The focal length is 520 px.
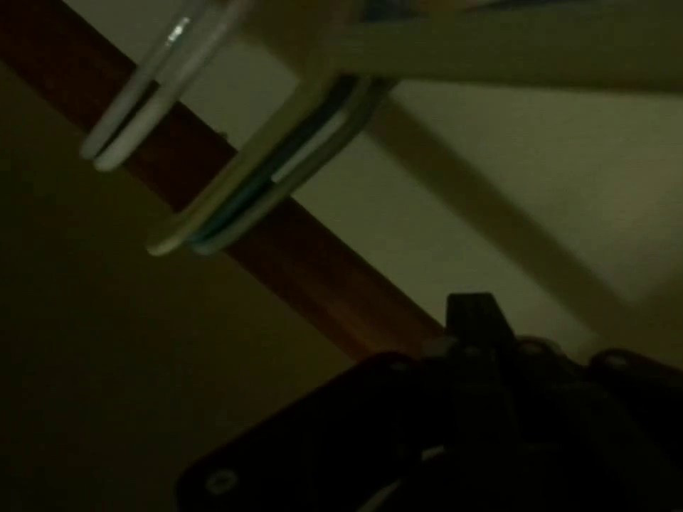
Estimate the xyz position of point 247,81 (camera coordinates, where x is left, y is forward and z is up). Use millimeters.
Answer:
(78, 446, 147)

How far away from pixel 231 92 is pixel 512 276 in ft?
0.94

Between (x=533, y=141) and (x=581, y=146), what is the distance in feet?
0.12

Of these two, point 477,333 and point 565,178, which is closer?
point 477,333

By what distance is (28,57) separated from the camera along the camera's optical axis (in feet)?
0.65

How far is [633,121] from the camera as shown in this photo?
377mm

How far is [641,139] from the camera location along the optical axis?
14.91 inches

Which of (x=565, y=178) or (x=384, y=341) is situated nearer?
(x=384, y=341)

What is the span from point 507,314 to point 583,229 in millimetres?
94

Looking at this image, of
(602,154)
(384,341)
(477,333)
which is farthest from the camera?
(602,154)

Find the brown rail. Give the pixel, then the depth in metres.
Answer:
(353,299), 0.202 metres

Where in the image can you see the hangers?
(253, 178)

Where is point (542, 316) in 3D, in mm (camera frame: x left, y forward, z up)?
(-170, 430, -52)

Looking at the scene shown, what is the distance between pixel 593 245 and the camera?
16.01 inches

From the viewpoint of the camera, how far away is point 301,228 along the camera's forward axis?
20.4cm

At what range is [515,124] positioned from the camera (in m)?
0.40

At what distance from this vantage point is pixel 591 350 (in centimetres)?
42.5

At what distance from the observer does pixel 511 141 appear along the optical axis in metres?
0.41

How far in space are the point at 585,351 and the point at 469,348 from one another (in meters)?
0.35
